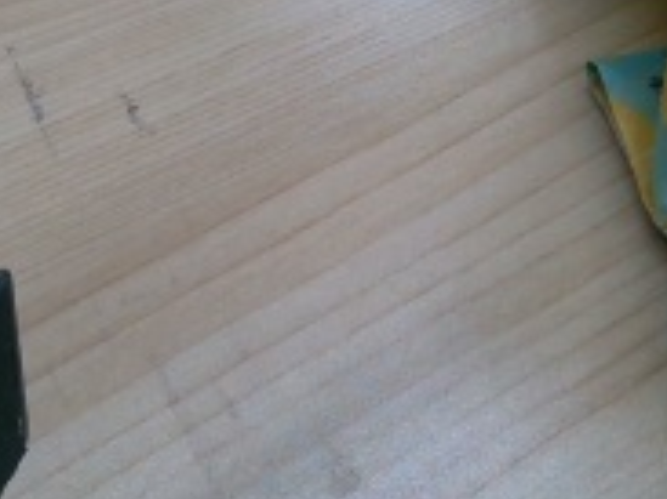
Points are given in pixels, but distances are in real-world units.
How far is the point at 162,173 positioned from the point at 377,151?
0.161 ft

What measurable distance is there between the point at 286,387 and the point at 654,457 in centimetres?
6.7

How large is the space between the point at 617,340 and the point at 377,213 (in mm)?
54

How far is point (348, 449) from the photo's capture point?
0.473 ft

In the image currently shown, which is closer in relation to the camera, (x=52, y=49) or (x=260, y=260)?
(x=260, y=260)

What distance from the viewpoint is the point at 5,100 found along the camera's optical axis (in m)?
0.19

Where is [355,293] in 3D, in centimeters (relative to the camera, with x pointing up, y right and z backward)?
(-0.9, 0.4, -16.1)

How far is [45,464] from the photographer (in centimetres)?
14.4

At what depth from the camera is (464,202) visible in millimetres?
171

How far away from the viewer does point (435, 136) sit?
181 mm

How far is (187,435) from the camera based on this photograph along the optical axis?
14.6 cm

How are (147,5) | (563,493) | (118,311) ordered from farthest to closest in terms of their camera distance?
(147,5) > (118,311) > (563,493)

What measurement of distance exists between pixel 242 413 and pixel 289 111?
7.4cm

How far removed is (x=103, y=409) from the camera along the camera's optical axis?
14.9 centimetres

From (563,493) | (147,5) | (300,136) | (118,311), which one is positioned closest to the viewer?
(563,493)

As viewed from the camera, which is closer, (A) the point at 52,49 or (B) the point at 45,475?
(B) the point at 45,475

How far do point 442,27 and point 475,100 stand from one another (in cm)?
2.5

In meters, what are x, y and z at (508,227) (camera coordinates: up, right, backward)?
(0.004, 0.036, -0.168)

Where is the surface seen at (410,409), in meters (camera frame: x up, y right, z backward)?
(-0.030, 0.014, -0.148)

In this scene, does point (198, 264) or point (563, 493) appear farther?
point (198, 264)

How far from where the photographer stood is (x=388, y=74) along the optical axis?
7.53 inches

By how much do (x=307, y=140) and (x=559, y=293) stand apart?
6.5 centimetres

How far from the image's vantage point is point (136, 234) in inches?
6.69
